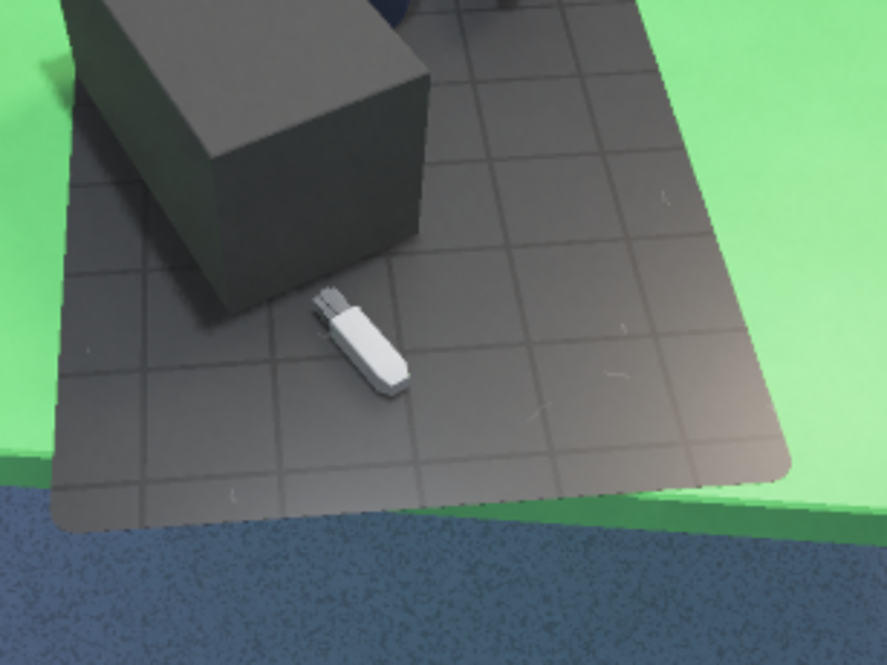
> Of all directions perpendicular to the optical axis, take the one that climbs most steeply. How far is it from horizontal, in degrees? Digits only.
37
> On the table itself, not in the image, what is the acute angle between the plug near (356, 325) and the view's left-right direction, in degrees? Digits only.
53
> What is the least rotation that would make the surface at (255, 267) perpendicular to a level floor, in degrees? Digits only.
0
